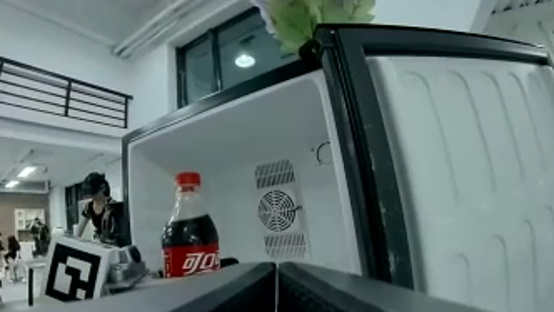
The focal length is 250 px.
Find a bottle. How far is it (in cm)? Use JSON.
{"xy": [187, 231], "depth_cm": 24.7}
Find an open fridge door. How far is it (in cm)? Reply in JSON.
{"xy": [461, 169], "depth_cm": 21.4}
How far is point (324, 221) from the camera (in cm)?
45.8
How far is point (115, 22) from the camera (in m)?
4.682
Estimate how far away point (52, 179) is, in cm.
499.4
